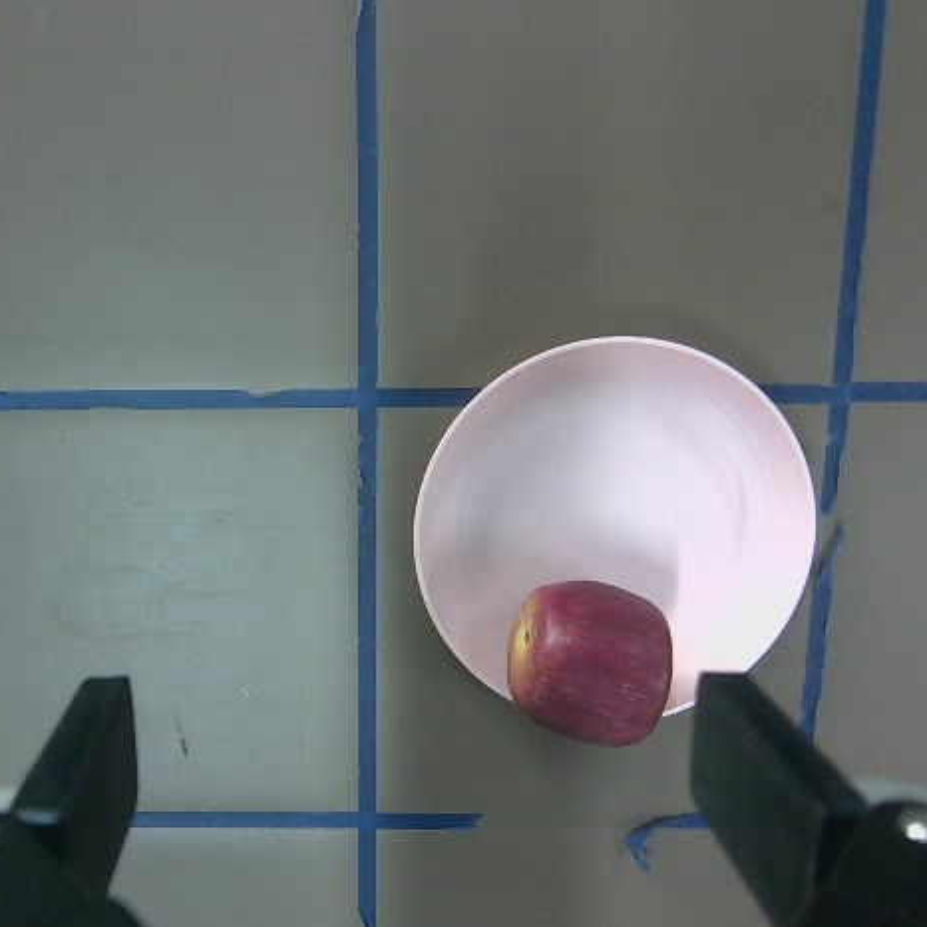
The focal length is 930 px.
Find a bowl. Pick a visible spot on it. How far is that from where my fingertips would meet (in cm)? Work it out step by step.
Where the fingertips would meet: pixel (411, 700), depth ≈ 15.9 cm
Bowl: pixel (627, 462), depth ≈ 47.4 cm
Forward = object depth - fingertip depth = 47.4 - 15.9 = 31.5 cm
Right of the fingertips ≈ 13.3 cm
Down from the fingertips ≈ -4.5 cm
Total distance = √(forward² + right² + down²) = √(31.5² + 13.3² + (-4.5)²) = 34.5 cm
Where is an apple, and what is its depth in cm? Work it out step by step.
Pixel: (591, 645)
Edges: (511, 634), (669, 687)
Size in the image = √((669 - 511)² + (687 - 634)²) = 167 px
Physical size ≈ 7.7 cm
Distance = focal length · physical size / size in the image = 930 · 7.7 / 167 = 42.9 cm
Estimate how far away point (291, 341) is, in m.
0.472
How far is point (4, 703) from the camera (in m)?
0.511
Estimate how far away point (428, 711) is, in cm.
50.7
